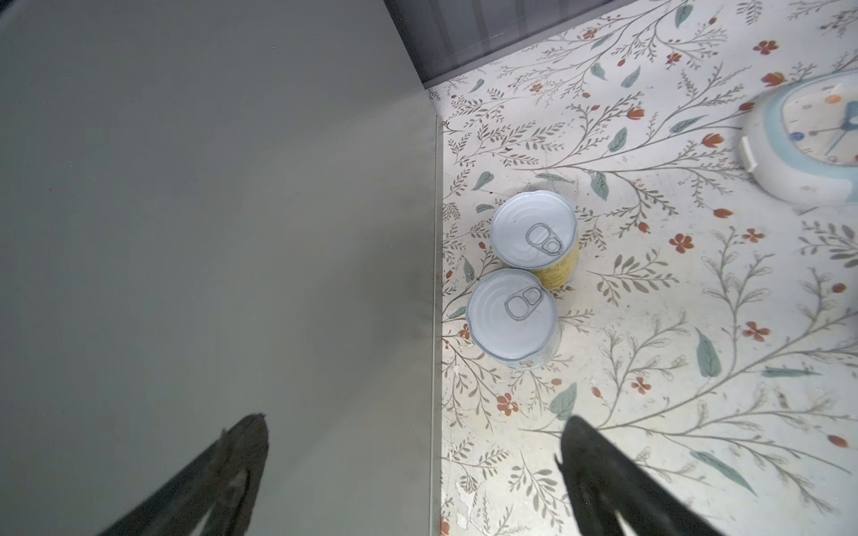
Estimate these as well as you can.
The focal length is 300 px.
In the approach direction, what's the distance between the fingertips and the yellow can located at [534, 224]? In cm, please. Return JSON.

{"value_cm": 20}

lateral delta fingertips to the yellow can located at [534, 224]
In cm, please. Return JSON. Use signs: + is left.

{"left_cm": -11}

